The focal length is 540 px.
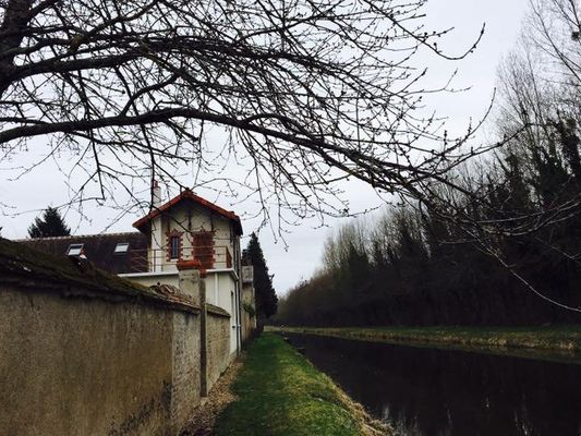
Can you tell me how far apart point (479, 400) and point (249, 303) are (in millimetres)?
24136

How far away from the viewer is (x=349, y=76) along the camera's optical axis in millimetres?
4529

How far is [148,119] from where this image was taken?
4.77 m

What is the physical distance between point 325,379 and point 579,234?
52.4ft

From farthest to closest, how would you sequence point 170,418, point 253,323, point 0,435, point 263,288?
point 263,288
point 253,323
point 170,418
point 0,435

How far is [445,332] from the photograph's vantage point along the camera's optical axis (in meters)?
36.2

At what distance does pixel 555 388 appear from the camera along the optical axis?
43.9 ft

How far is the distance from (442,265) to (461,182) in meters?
35.1

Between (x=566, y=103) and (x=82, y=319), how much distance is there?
2860cm

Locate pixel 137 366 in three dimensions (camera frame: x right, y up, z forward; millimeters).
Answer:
(-1519, -1481, 5347)

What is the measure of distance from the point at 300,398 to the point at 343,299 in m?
56.1

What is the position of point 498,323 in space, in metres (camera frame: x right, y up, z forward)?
(13.19, -6.67, 34.31)

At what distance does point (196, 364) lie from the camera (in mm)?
9888

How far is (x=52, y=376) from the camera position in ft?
10.8

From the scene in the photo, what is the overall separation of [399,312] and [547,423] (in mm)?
42031

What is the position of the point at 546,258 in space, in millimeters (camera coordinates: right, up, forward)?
(12920, -2062, 27334)

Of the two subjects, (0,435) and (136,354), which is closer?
(0,435)

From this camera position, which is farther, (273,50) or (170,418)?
(170,418)

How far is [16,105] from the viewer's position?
19.8 feet

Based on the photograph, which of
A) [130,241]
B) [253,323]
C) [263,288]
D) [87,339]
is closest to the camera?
[87,339]

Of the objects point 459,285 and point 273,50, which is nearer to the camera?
point 273,50

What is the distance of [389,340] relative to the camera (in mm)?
41807

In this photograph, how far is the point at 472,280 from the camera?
35260mm
